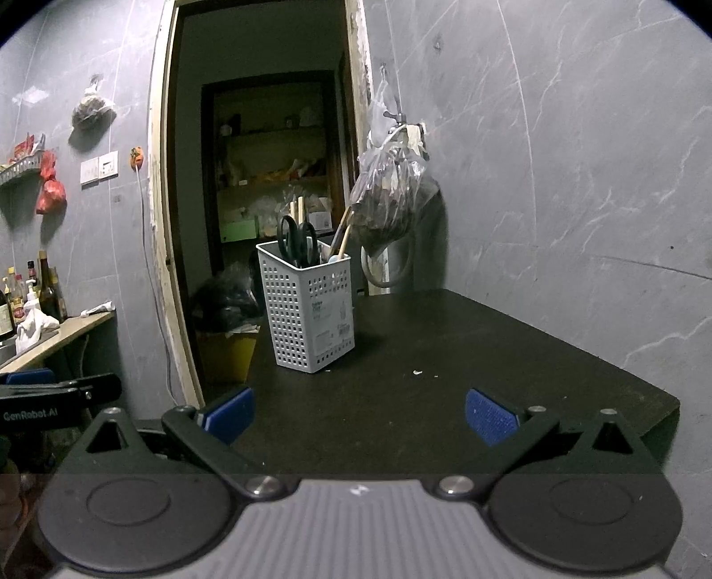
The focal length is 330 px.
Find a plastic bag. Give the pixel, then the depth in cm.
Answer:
[391,201], 73.6 cm

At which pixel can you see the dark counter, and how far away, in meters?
(445,378), 0.386 meters

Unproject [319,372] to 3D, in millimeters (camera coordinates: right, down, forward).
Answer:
(-54, 84, 428)

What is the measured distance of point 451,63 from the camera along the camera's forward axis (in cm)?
59.5

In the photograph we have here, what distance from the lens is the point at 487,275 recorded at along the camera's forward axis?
2.143 feet

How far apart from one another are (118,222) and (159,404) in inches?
25.91

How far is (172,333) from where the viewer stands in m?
0.98

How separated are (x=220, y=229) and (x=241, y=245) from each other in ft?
0.62

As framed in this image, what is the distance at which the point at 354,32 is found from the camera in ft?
2.85

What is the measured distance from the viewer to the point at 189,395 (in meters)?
1.04

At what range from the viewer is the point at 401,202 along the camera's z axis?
0.73 meters

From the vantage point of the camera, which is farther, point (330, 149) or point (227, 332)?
point (330, 149)

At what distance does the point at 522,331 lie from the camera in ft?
1.66

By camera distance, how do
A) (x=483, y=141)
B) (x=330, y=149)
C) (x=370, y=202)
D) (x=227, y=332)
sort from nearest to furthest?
1. (x=483, y=141)
2. (x=370, y=202)
3. (x=227, y=332)
4. (x=330, y=149)

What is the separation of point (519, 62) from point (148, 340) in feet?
4.13

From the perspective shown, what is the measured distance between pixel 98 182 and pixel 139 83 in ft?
1.23

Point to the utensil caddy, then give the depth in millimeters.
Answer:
(309, 312), 406 millimeters

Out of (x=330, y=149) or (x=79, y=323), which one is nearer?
(x=79, y=323)

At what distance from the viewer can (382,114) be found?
872mm

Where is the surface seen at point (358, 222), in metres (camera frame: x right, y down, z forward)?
(-0.004, -0.201, 0.754)
